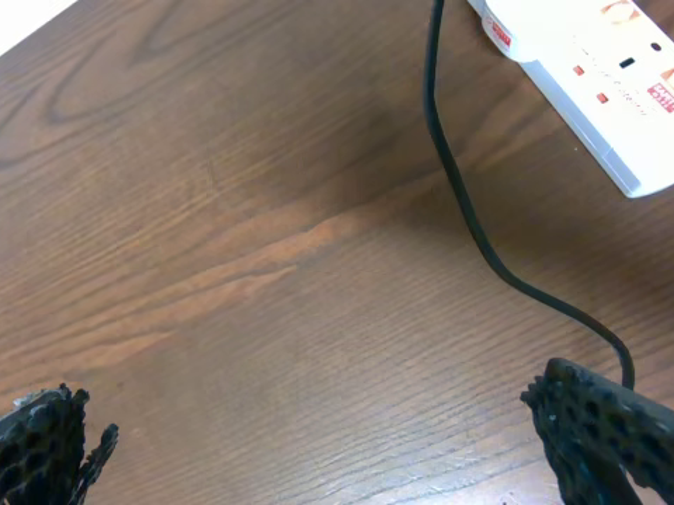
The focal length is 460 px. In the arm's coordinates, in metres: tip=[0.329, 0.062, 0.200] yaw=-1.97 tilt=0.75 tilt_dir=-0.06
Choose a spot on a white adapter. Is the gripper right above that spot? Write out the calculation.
White adapter: at (653, 118)
Going straight down, the gripper lands at: (390, 390)
Error right in the picture: about 0.154 m
Error up in the picture: about 0.146 m
Picture right, in the arm's axes = (cos(yaw), sin(yaw)) = (cos(-1.97), sin(-1.97)) = (-0.389, -0.921)
Picture up, in the arm's axes = (-sin(yaw), cos(yaw)) = (0.921, -0.389)
Move = error right * picture right + error up * picture up = 0.154 * (-0.389, -0.921) + 0.146 * (0.921, -0.389) = (0.075, -0.199) m
Target = tip + move = (0.329, 0.062) + (0.075, -0.199) = (0.404, -0.137) m
Length of the move = sqrt(0.075^2 + (-0.199)^2) = 0.213 m
Lined up (within 0.02 m)? 0.213 >= 0.02, so no
